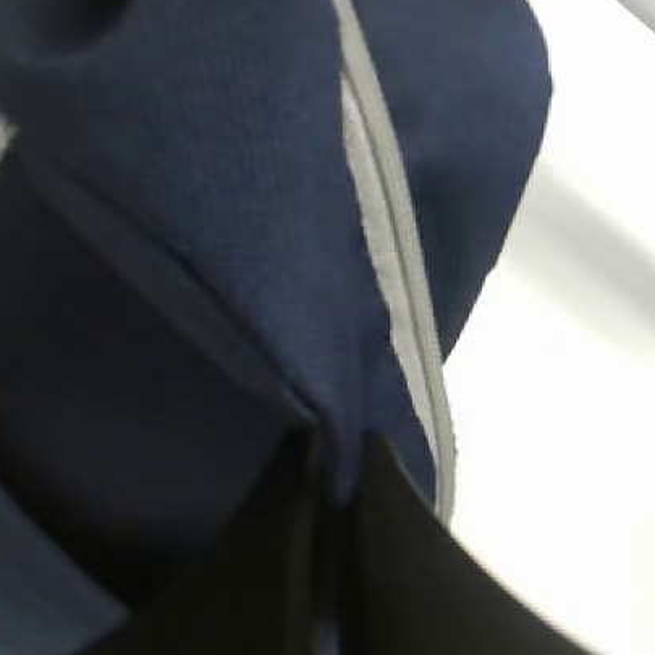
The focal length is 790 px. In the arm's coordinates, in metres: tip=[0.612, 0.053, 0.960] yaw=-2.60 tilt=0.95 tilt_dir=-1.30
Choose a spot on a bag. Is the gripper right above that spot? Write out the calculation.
Bag: pixel (240, 264)
Going straight down, the gripper lands at: (145, 648)
Gap right in the picture ≈ -0.024 m, after correcting for the viewing angle (in raw pixels, the point is right of the landing spot)
Gap up in the picture ≈ 0.022 m
Picture right, in the arm's axes = (cos(yaw), sin(yaw)) = (cos(-2.60), sin(-2.60)) = (-0.857, -0.516)
Picture up, in the arm's axes = (-sin(yaw), cos(yaw)) = (0.516, -0.857)
Move = gap right · picture right + gap up · picture up = -0.024 · (-0.857, -0.516) + 0.022 · (0.516, -0.857) = (0.032, -0.006) m
New position = tip + move = (0.612, 0.053) + (0.032, -0.006) = (0.644, 0.047) m
Length of the move = √(0.032² + (-0.006)²) = 0.033 m
Lined up (within 0.02 m)? 0.033 ≥ 0.02, so no
